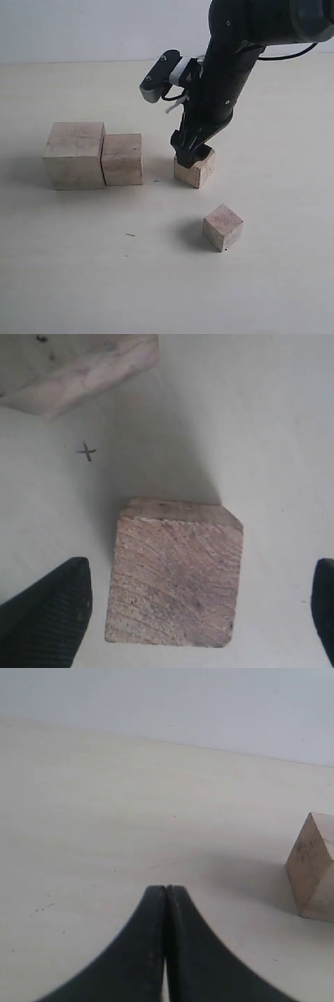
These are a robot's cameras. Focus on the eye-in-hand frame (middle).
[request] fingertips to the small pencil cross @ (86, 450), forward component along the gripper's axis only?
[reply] About 0.068 metres.
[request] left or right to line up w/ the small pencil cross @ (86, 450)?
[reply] Left.
